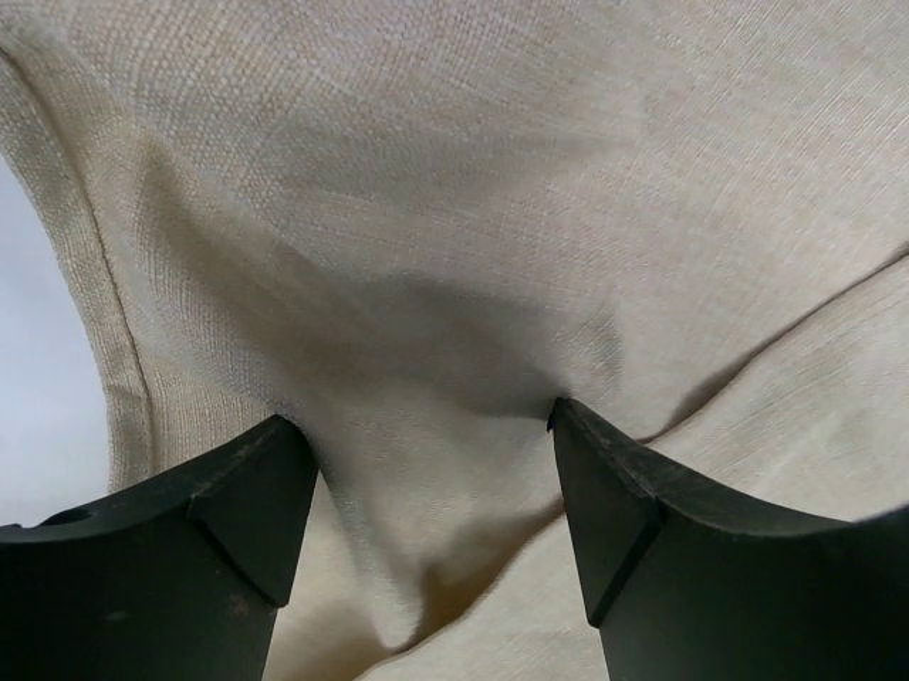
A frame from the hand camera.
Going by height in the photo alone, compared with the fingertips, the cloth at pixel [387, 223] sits higher.
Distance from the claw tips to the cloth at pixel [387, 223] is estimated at 5.3 cm.
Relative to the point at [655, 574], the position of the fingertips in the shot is higher.
